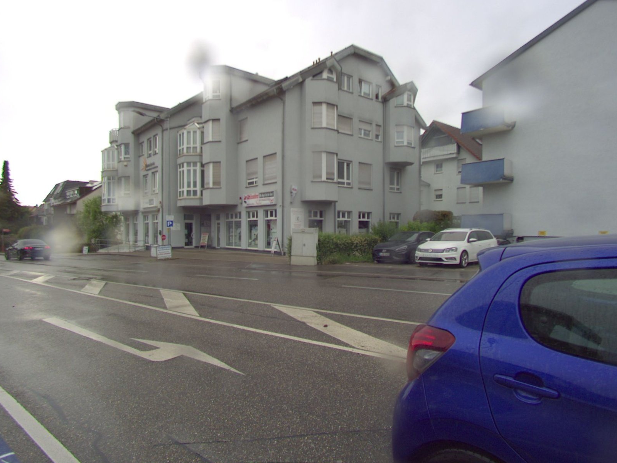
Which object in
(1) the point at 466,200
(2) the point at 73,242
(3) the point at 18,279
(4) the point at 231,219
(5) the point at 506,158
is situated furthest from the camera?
(2) the point at 73,242

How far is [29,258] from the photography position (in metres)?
24.2

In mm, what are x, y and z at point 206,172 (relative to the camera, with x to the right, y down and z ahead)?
(-6918, -3892, 25731)

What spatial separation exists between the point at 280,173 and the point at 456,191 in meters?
23.6

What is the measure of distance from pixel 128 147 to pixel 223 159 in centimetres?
1366

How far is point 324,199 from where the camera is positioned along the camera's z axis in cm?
2227

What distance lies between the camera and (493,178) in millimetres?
19828

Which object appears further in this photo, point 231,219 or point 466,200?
point 466,200

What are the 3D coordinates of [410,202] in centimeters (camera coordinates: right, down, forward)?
(771, -214, 3004)

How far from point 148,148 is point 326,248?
20611 millimetres

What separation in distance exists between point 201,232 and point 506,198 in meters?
20.7

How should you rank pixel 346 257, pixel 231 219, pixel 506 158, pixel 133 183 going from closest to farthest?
pixel 346 257, pixel 506 158, pixel 231 219, pixel 133 183

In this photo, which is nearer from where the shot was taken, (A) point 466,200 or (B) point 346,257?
(B) point 346,257

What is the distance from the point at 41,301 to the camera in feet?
27.8

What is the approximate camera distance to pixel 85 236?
154 ft

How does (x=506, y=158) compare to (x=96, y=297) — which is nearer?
(x=96, y=297)

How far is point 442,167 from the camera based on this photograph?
4044cm

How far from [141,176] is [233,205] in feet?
36.2

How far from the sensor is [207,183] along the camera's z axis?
25704 millimetres

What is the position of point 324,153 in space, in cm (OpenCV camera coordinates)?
(92, -436, 2240)

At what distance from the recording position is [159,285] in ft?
36.6

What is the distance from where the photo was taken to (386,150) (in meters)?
27.8

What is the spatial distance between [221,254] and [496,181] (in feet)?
53.8
